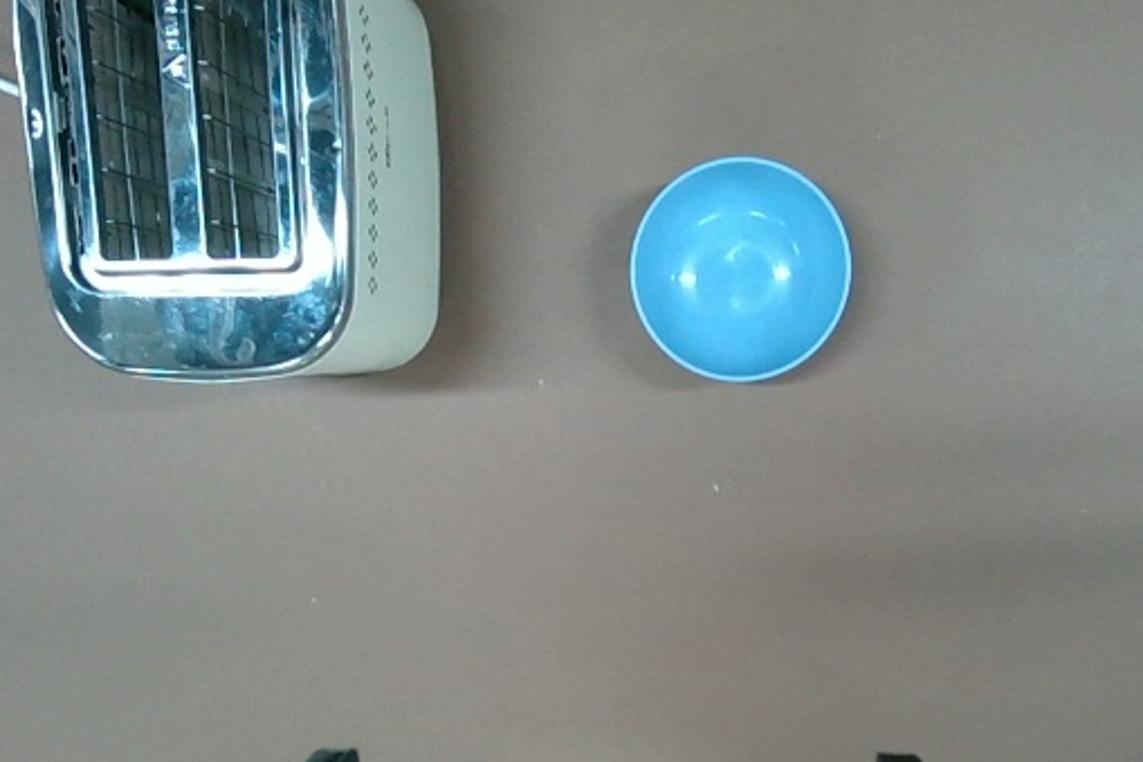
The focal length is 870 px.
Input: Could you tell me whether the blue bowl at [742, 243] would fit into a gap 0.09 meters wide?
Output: no
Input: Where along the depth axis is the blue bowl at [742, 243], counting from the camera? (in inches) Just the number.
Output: 22.1
